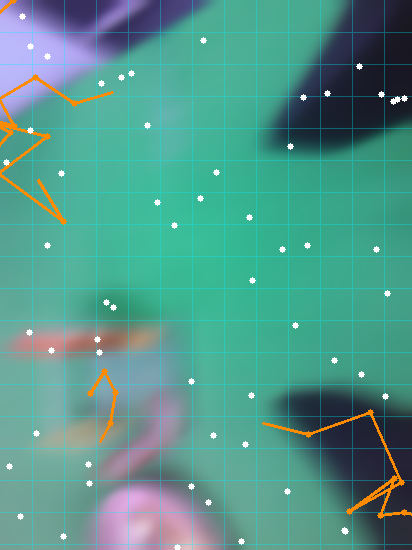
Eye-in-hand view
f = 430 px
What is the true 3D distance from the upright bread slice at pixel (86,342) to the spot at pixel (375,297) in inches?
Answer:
approx 10.3in
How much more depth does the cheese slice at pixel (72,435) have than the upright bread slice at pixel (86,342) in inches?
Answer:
The gap is 3.4in.
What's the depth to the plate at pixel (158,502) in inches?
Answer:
It's roughly 18.8in from the lens.
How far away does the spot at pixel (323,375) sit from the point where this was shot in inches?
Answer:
Around 14.4in.
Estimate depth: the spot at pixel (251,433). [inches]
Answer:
Looks like 16.2in.
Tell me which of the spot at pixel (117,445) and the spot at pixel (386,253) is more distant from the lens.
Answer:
The spot at pixel (117,445) is further.
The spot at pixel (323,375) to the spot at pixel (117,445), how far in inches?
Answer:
Just about 10.4in.
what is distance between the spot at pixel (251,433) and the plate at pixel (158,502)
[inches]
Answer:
My estimate is 6.0in.
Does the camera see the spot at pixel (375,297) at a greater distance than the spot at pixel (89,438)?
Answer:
nope
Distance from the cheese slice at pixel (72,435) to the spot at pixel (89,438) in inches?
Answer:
Approximately 1.1in.
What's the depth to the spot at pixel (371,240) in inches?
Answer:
Estimated at 13.4in.
